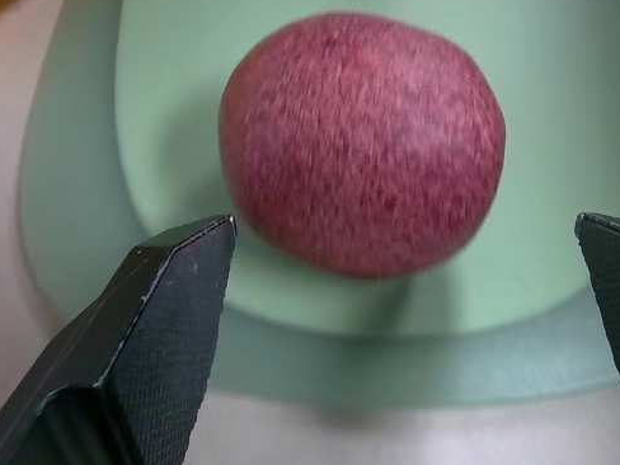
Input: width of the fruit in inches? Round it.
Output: 2 inches
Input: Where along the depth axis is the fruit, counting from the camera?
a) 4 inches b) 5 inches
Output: a) 4 inches
